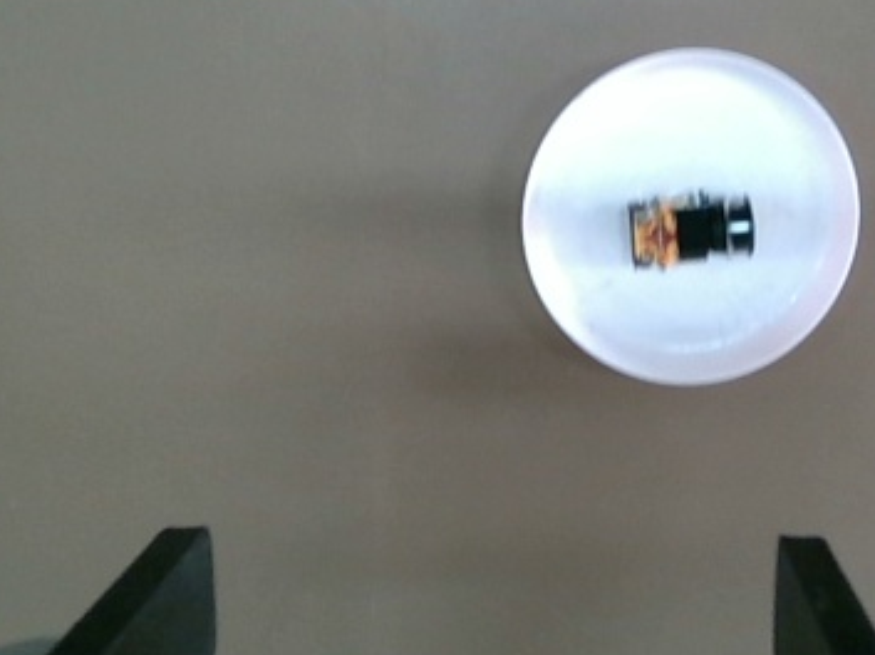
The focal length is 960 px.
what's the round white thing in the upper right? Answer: a plate or shallow bowl
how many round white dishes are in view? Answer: one
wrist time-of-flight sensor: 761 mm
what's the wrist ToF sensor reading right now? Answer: 761 mm
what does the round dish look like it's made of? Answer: plastic or ceramic
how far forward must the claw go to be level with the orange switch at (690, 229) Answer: 35.3 centimetres
